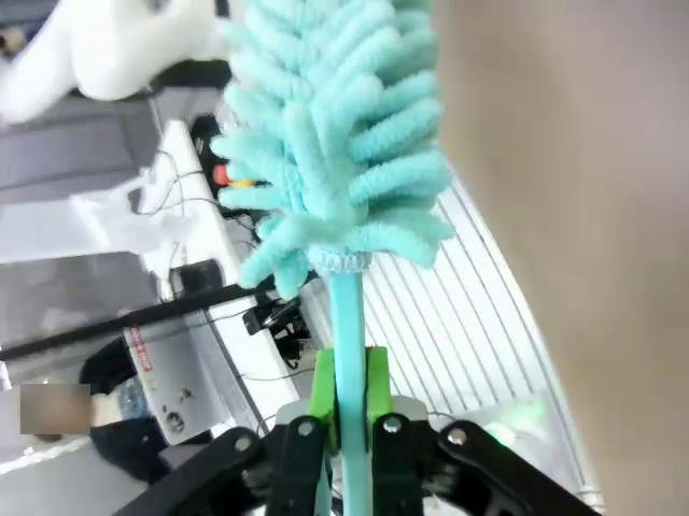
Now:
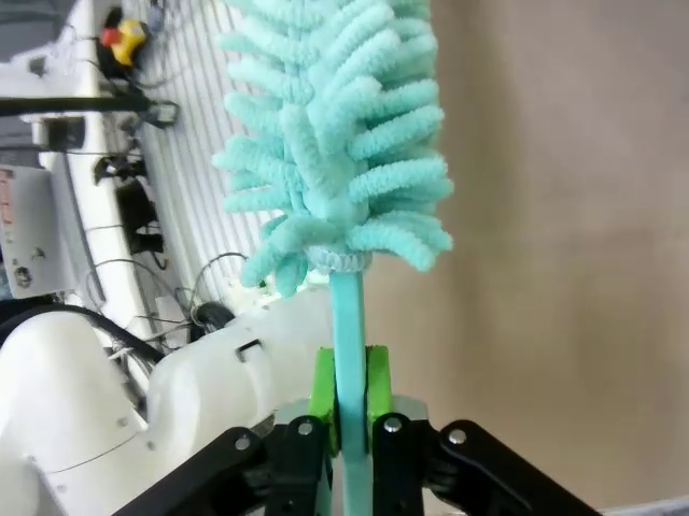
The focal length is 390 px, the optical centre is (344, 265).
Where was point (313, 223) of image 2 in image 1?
moved
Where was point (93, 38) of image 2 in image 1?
[200, 171]
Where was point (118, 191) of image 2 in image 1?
[278, 340]
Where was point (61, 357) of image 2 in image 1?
out of view
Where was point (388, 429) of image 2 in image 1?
on the gripper
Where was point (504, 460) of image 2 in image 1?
on the gripper
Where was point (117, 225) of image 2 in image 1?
[284, 374]
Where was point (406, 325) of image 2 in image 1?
[642, 490]
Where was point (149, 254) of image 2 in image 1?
hidden
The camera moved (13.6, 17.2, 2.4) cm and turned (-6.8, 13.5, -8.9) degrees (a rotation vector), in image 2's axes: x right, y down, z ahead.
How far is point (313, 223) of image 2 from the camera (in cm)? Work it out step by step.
Match in image 1: it moved, so can't triangulate
Estimated depth ≈ 9.9 cm
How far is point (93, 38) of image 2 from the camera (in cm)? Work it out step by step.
Match in image 1: (200, 171)
Lens distortion: too large to triangulate
Estimated depth ≈ 65.2 cm
